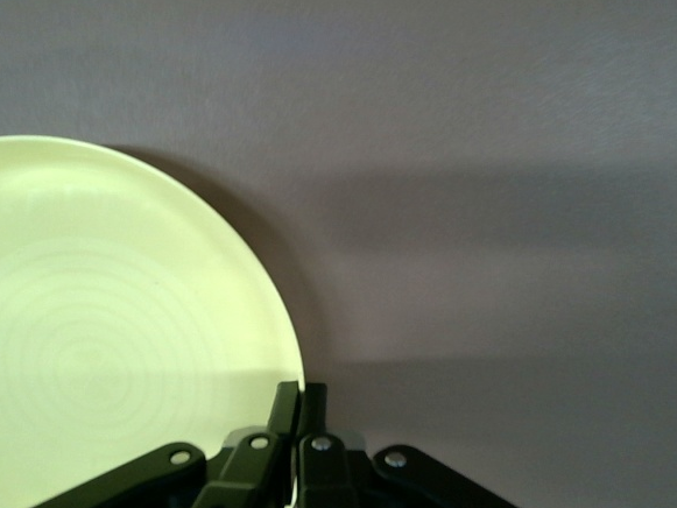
Find the depth of the yellow plate at pixel 100,339. Answer in a sentence.
The distance from the camera to the yellow plate at pixel 100,339 is 17 cm.
Tell me if pixel 79,122 is farther away than pixel 494,507. Yes or no?
Yes
what depth is pixel 242,103 at
Answer in a sentence.
Pixel 242,103 appears at a camera distance of 15 cm.
What's the range from the camera to pixel 218,505? Answer in a sentence.
Pixel 218,505 sits 9 cm from the camera.
Distance of pixel 576,380 from the lens? Answer in a sentence.
The distance from the camera to pixel 576,380 is 17 cm.
